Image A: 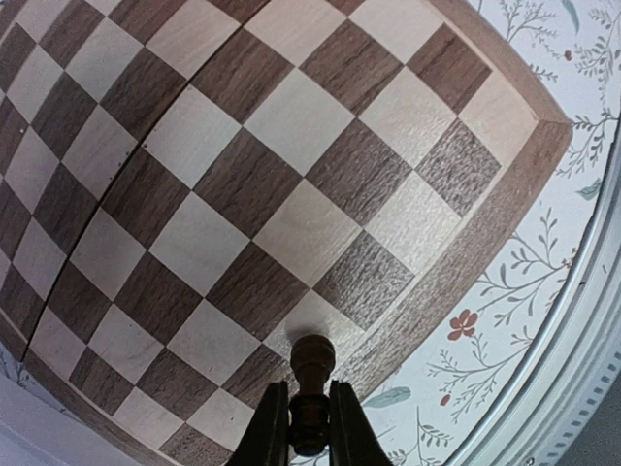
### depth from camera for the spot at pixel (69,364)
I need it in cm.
12.6

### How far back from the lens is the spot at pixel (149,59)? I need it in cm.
11.1

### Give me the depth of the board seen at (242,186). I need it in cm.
12.0

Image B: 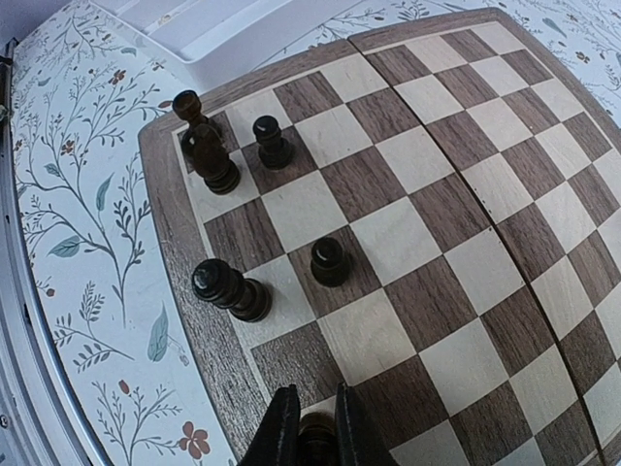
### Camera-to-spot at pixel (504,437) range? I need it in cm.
10.1

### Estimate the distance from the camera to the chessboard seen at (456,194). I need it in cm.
14.1

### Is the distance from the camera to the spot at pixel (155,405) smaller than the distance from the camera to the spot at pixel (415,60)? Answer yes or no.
yes

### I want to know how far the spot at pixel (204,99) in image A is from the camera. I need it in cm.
11.5

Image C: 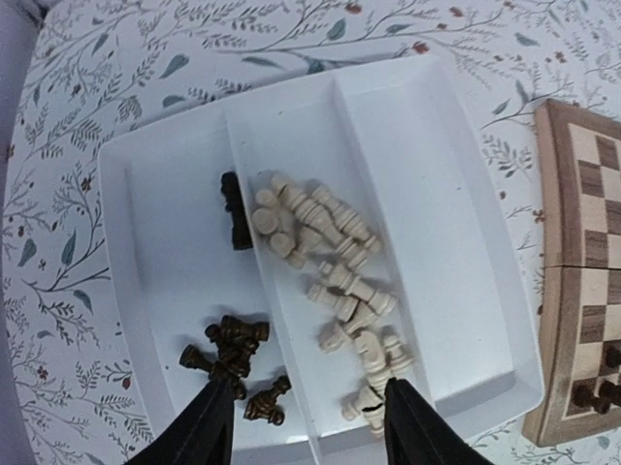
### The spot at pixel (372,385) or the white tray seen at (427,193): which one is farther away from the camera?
white tray seen at (427,193)

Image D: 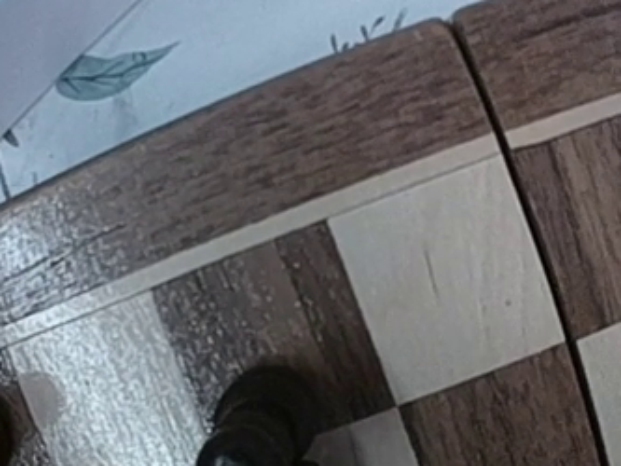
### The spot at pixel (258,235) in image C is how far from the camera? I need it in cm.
20.3

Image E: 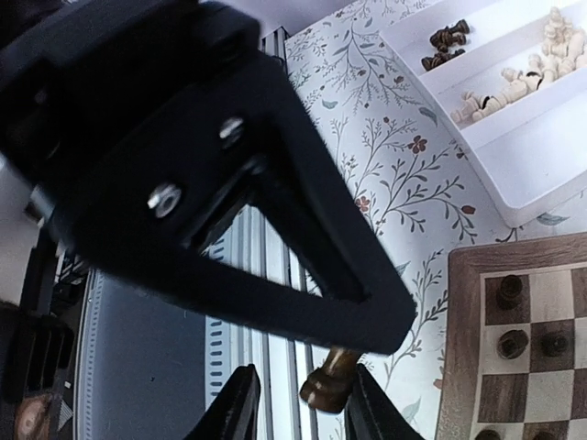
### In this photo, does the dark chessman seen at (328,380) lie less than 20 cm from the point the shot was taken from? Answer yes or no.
yes

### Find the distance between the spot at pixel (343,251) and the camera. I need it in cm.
7.3

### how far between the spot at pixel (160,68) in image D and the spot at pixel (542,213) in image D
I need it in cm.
7.8

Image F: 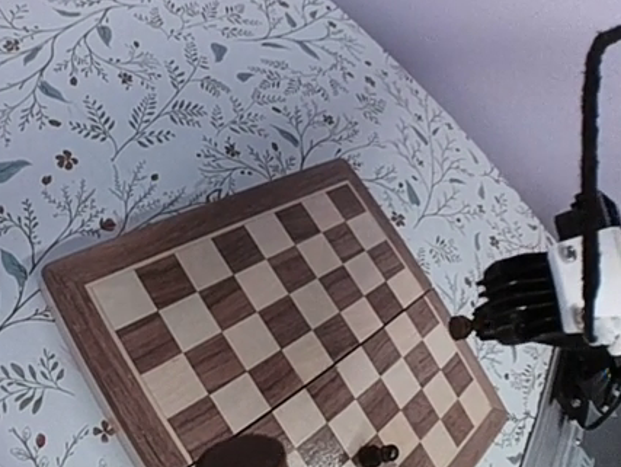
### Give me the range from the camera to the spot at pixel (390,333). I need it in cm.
37.8

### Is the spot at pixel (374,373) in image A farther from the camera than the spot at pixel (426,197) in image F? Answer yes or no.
no

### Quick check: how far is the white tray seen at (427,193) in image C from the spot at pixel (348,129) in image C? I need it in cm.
7.3

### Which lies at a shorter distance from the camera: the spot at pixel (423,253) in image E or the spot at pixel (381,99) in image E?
spot at pixel (423,253) in image E

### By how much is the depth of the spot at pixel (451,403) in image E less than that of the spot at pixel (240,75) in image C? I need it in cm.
10.1

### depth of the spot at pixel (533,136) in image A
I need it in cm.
12.3

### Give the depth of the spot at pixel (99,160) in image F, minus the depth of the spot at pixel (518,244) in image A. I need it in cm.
18.7

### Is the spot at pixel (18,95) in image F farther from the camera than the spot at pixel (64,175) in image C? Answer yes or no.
yes

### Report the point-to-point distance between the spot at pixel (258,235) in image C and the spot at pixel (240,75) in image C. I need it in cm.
14.5

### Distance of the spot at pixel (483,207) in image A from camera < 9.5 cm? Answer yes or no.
no

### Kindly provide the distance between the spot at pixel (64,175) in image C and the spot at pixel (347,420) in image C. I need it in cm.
31.4

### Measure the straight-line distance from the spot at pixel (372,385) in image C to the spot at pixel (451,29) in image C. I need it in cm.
31.2

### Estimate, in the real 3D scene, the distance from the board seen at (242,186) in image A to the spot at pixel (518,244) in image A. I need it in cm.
14.5

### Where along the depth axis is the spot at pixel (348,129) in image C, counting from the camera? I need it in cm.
22.4

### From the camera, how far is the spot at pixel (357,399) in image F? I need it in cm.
33.1

